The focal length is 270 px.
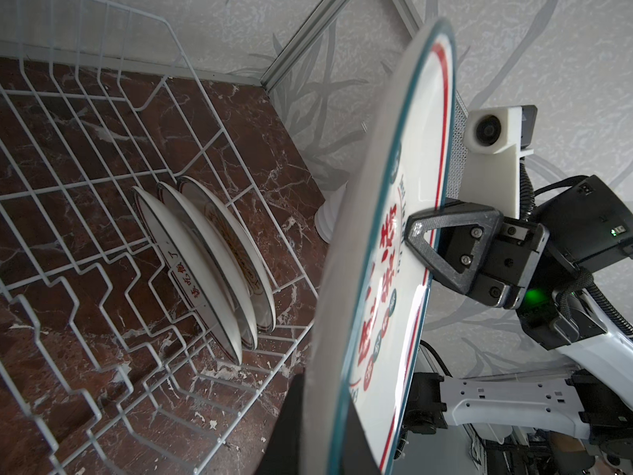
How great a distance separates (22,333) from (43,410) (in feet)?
0.225

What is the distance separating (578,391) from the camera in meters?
0.400

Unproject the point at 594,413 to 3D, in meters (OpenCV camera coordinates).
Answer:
(0.394, 0.234, 0.375)

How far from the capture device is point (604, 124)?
508mm

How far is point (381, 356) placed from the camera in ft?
0.538

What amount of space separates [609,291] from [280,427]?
85.3 cm

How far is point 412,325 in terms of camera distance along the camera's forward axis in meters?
0.210

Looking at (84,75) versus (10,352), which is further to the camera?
(84,75)

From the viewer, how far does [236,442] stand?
1.156 feet

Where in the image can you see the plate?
(392,246)

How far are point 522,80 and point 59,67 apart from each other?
794 mm

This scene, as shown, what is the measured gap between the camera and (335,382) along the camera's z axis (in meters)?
0.066

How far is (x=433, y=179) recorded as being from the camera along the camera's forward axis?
17.5cm

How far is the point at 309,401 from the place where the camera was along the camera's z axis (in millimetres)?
67

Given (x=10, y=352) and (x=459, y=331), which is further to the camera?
(x=459, y=331)

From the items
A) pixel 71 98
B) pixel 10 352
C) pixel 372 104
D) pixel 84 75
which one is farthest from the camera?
pixel 372 104

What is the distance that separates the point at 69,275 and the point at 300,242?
0.385 meters

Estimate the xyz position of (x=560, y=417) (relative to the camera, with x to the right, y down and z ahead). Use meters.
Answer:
(0.362, 0.248, 0.391)
